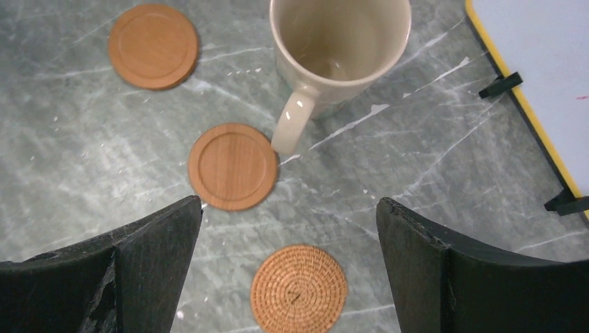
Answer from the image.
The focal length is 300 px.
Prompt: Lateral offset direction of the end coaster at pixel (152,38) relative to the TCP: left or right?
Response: That's left.

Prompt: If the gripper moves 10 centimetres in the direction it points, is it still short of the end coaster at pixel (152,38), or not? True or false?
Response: true

